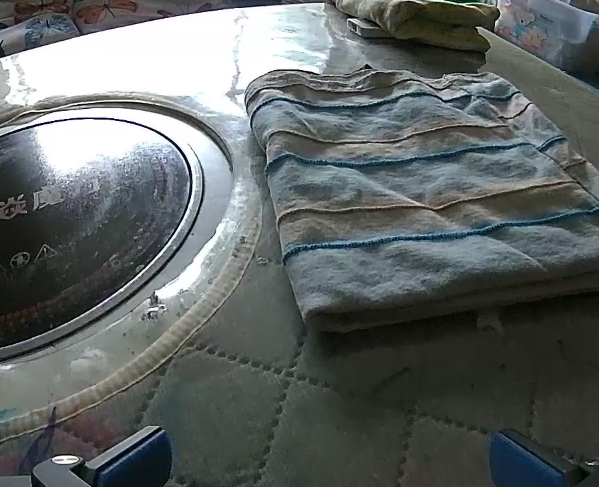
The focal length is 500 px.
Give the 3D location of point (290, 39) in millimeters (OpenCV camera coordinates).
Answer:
(-12, -226, 517)

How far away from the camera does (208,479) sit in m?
0.161

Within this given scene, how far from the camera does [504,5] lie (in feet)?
5.448

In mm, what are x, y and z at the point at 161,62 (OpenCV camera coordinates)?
(-135, -179, 453)

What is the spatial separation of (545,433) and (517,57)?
53.7cm

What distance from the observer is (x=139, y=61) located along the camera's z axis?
1.500 feet

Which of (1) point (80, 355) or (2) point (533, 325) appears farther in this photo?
(2) point (533, 325)

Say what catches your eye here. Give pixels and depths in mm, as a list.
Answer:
- quilted table cover (328, 443): 174 mm
- round black induction cooktop (27, 237): 260 mm

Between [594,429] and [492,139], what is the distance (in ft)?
0.625

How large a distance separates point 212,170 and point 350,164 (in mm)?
91

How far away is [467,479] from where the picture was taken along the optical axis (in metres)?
0.163

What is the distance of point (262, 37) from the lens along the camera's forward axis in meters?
0.518

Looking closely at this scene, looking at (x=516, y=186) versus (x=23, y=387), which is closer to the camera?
(x=23, y=387)

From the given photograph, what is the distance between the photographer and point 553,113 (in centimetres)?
43.7

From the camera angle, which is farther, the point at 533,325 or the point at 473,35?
the point at 473,35

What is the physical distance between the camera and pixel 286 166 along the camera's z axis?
0.260m

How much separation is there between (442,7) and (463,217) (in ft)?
1.272

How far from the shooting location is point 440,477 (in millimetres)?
164
